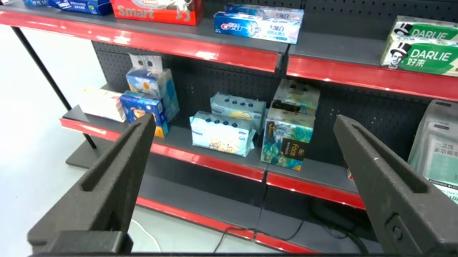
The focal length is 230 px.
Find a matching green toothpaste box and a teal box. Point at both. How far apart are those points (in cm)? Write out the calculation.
Matching green toothpaste box: pixel (413, 53), depth ≈ 41.9 cm
Teal box: pixel (223, 134), depth ≈ 76.4 cm
Difference in the image plane ≈ 38.2 cm
Depth difference = 76.4 − 41.9 = 34.5 cm
Distance = √(difference in the image plane² + depth difference²) = √(38.2² + 34.5²) = 51.5 cm
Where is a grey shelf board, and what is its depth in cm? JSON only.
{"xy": [318, 172], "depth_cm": 76.0}
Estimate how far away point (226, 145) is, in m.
0.784
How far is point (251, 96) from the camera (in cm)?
89.0
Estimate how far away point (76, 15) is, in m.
0.648
